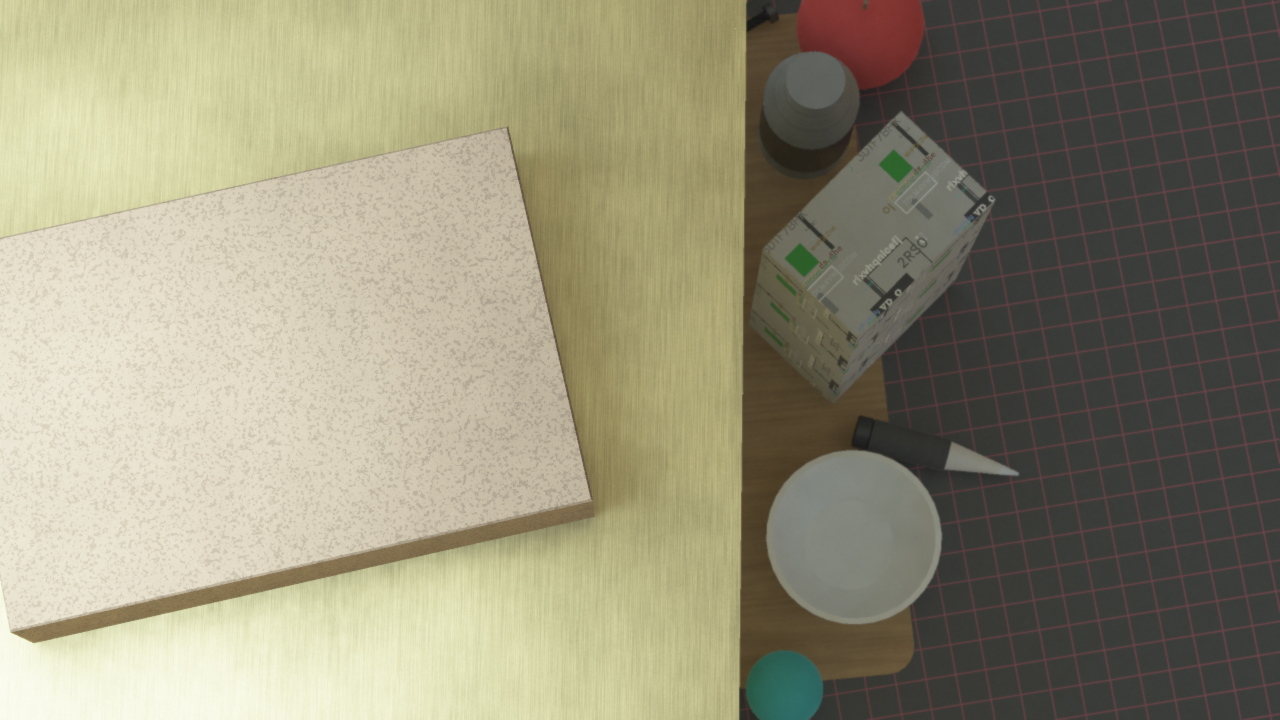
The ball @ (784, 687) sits one hundred fifty centimetres from the camera.
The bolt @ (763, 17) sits one hundred sixty centimetres from the camera.
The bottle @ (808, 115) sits one hundred fifty centimetres from the camera.
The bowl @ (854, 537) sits one hundred fifty-five centimetres from the camera.
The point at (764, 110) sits one hundred fifty-three centimetres from the camera.
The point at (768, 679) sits one hundred fifty centimetres from the camera.
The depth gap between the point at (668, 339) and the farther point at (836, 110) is thirty-eight centimetres.
